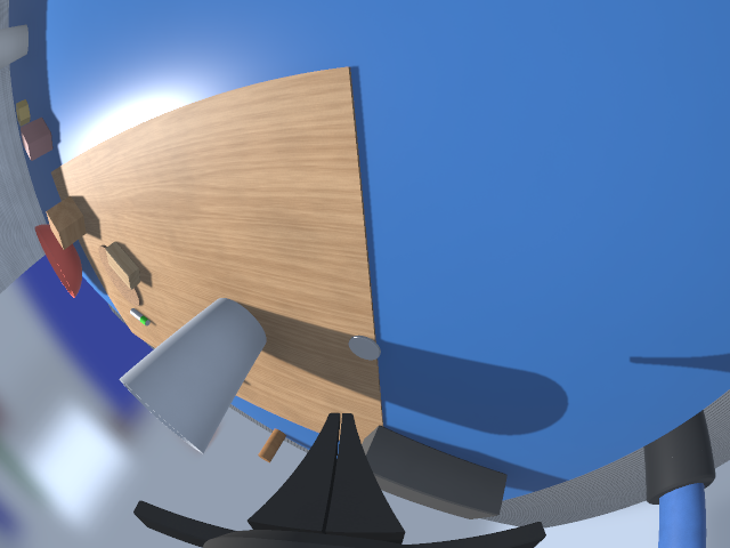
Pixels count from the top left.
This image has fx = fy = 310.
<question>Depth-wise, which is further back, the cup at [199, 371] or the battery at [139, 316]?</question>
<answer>the battery</answer>
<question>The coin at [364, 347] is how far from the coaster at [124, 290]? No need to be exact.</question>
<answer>37 cm</answer>
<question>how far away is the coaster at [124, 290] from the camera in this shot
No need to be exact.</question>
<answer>34 cm</answer>
